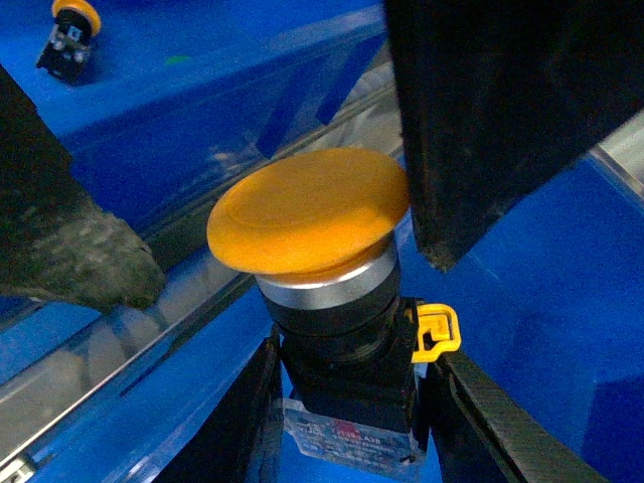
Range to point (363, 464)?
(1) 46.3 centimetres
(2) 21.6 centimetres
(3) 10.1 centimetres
3

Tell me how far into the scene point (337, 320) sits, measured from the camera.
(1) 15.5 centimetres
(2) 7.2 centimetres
2

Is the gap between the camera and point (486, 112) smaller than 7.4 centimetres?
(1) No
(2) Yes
2

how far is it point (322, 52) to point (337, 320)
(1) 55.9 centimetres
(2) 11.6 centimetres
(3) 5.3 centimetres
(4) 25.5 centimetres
4

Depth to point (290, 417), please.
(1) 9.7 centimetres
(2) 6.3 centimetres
1

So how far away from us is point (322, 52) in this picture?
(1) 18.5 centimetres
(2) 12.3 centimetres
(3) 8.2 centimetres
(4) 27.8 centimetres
4

